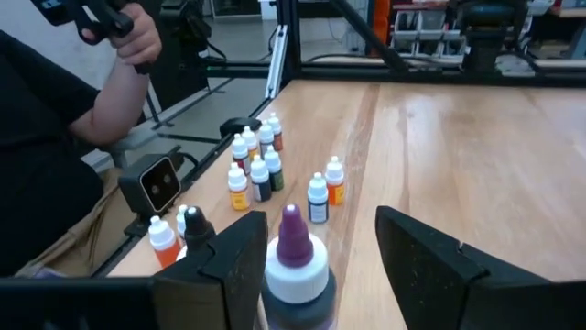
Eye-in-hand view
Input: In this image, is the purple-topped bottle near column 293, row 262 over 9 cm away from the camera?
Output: yes
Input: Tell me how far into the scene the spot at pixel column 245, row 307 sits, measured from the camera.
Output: 7.7 cm
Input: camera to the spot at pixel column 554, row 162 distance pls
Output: 32.7 cm
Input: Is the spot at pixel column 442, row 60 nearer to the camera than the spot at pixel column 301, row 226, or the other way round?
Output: the spot at pixel column 301, row 226
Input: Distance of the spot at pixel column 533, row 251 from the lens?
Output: 23.0 cm
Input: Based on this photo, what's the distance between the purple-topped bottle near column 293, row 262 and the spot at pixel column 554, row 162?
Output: 36.1 cm
